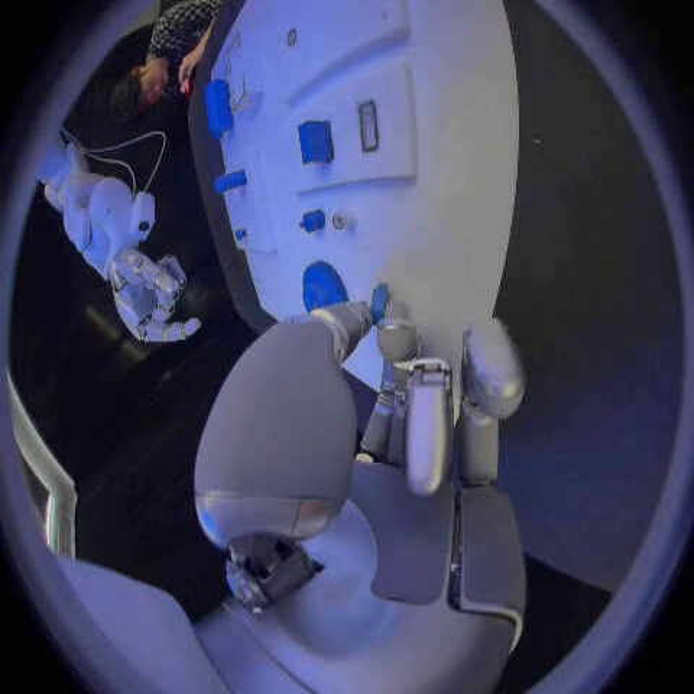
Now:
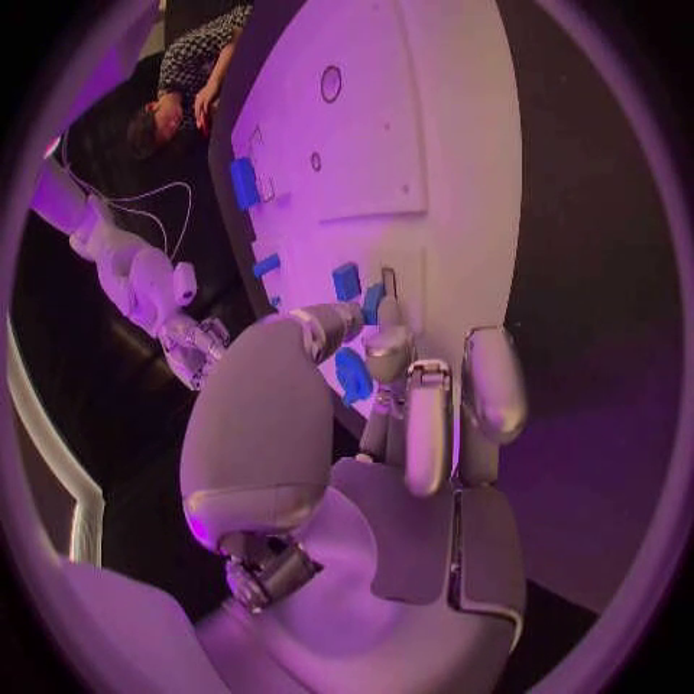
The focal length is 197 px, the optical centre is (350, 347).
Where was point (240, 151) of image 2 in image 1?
[219, 80]
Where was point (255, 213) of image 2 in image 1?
[226, 141]
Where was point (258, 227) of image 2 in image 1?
[228, 158]
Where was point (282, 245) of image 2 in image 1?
[251, 162]
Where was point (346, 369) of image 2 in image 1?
[313, 287]
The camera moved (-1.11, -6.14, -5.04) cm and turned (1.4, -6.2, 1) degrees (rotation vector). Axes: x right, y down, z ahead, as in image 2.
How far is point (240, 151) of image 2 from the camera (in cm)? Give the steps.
Match in image 1: (219, 80)
Lens distortion: too large to triangulate
Depth: about 21.6 cm
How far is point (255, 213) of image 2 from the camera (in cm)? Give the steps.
Match in image 1: (226, 141)
Lens distortion: too large to triangulate
Depth: about 27.5 cm
